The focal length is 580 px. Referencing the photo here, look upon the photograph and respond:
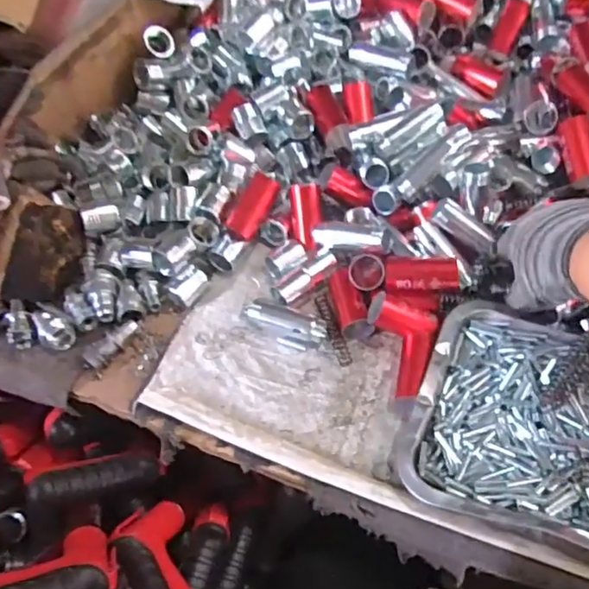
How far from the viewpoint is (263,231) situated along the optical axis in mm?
597

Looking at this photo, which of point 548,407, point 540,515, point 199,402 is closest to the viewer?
point 540,515

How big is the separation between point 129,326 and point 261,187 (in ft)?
0.584

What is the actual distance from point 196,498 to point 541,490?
1.066 feet

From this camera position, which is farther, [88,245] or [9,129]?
[88,245]

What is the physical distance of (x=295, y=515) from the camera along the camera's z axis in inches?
21.52

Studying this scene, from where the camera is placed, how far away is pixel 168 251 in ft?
1.776

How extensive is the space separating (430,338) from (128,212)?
33.0 cm

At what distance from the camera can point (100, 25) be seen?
0.624m

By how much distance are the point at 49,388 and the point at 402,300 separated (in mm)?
314

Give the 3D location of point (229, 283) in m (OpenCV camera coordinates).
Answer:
(-0.062, -0.010, 0.566)

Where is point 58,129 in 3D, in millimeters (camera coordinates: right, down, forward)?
(-229, -159, 601)

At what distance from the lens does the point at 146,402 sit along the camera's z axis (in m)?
0.490

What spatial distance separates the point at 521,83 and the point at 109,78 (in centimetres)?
44.3

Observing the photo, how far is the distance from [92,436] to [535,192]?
50.3 cm

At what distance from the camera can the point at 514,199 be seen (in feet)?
1.860

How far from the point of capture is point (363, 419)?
0.471 metres

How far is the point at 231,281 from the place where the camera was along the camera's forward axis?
1.861ft

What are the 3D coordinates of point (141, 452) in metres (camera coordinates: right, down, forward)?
(-0.146, 0.151, 0.557)

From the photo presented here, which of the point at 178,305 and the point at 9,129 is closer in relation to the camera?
the point at 9,129

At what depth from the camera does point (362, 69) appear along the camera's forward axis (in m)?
0.649

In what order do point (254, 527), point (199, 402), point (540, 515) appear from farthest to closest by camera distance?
point (254, 527) > point (199, 402) > point (540, 515)

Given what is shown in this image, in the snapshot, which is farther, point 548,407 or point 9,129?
point 9,129
